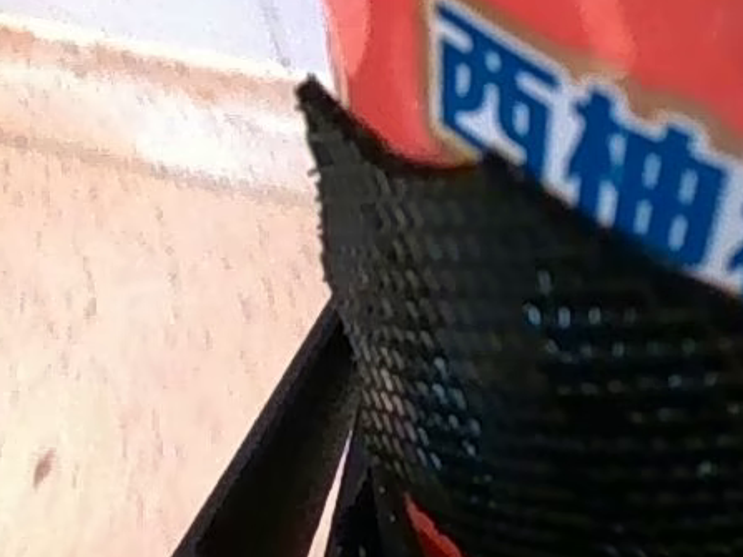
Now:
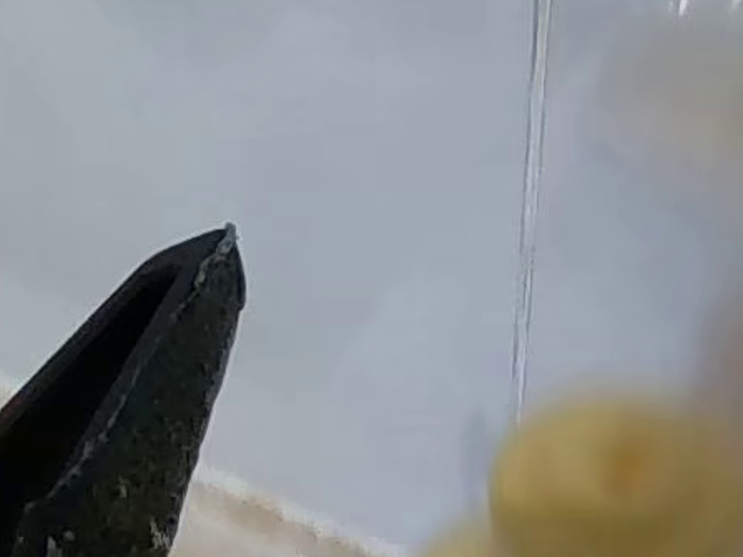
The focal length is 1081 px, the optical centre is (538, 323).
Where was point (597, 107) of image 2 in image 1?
out of view
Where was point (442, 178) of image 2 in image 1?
out of view
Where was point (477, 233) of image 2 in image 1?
out of view
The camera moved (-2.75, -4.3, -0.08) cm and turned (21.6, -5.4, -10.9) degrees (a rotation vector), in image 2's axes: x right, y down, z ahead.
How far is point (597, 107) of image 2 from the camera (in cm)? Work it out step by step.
Match in image 1: out of view, so can't triangulate
Depth ≈ 21.4 cm
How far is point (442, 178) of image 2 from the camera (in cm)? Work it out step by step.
Match in image 1: out of view, so can't triangulate
Depth ≈ 24.6 cm
